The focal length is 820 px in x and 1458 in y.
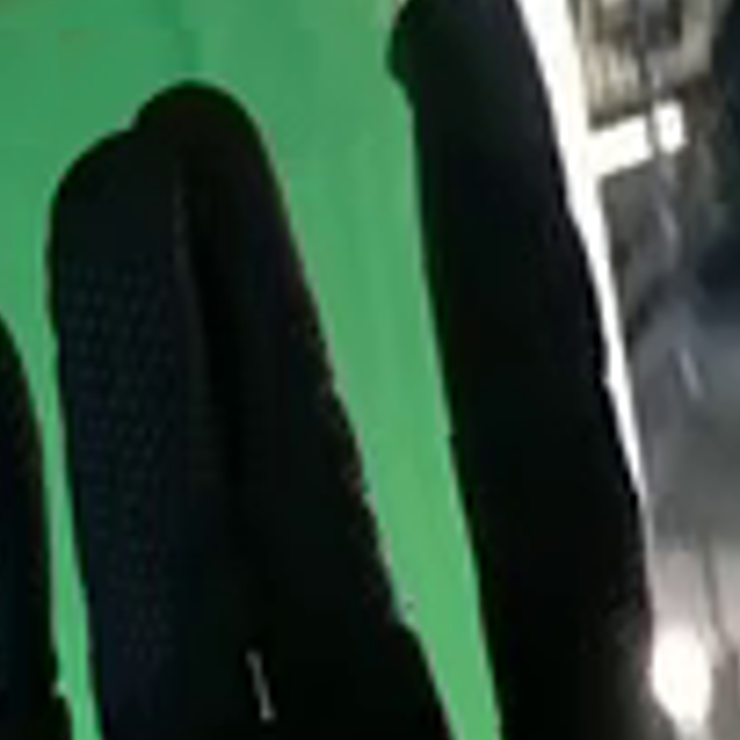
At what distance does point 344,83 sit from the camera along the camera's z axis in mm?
1134

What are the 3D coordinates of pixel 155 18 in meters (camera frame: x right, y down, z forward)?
(-0.245, -0.227, 0.983)

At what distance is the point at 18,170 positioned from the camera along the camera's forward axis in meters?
0.887

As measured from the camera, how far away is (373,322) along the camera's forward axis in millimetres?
1152

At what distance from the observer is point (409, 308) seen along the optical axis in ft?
3.942

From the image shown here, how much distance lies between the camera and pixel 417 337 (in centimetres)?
120.4

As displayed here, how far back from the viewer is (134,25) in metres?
0.964

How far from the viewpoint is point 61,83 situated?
920 millimetres

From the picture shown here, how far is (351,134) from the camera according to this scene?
1.131 metres

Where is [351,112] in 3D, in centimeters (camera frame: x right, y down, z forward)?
(-2.2, -19.5, 113.6)

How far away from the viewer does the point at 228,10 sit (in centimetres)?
101.2

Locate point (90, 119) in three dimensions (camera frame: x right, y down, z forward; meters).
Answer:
(-0.308, -0.155, 0.942)
